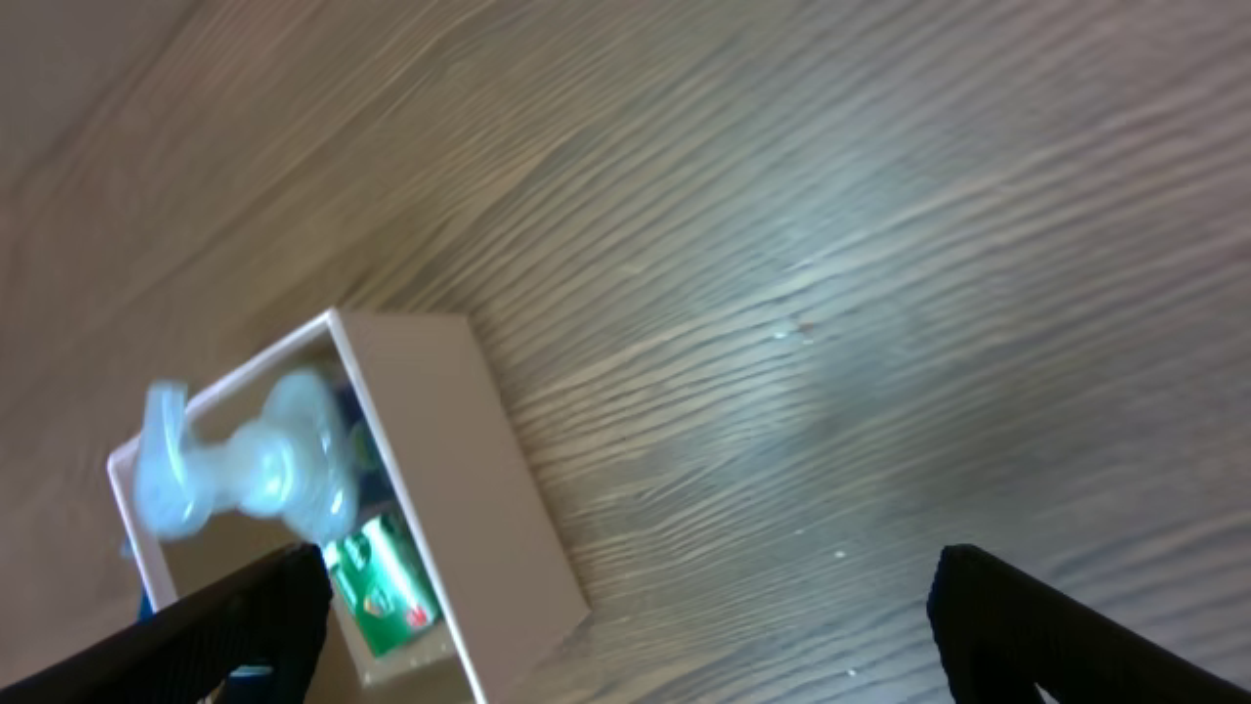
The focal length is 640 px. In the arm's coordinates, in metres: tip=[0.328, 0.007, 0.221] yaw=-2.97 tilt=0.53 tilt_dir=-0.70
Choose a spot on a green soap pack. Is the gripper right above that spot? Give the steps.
Green soap pack: at (376, 568)
Where the gripper would land: (789, 408)
Error right in the image ≈ -0.238 m
Error up in the image ≈ -0.105 m
Image right, in the arm's axes = (cos(yaw), sin(yaw)) = (cos(-2.97), sin(-2.97)) = (-0.985, -0.171)
Image up, in the arm's axes = (-sin(yaw), cos(yaw)) = (0.171, -0.985)
Move = error right × image right + error up × image up = -0.238 × (-0.985, -0.171) + (-0.105) × (0.171, -0.985) = (0.216, 0.144) m
Target = tip + move = (0.328, 0.007) + (0.216, 0.144) = (0.544, 0.151) m
Distance to move = √(0.216² + 0.144²) = 0.260 m
Lined up (within 0.02 m)? 0.260 ≥ 0.02, so no
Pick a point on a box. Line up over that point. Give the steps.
Box: at (411, 362)
Where the gripper would land: (789, 408)
Error right in the image ≈ -0.177 m
Error up in the image ≈ 0.023 m
Image right, in the arm's axes = (cos(yaw), sin(yaw)) = (cos(-2.97), sin(-2.97)) = (-0.985, -0.171)
Image up, in the arm's axes = (-sin(yaw), cos(yaw)) = (0.171, -0.985)
Move = error right × image right + error up × image up = -0.177 × (-0.985, -0.171) + 0.023 × (0.171, -0.985) = (0.178, 0.008) m
Target = tip + move = (0.328, 0.007) + (0.178, 0.008) = (0.506, 0.015) m
Distance to move = √(0.178² + 0.008²) = 0.178 m
Lined up before moving (within 0.02 m)? 0.178 ≥ 0.02, so no
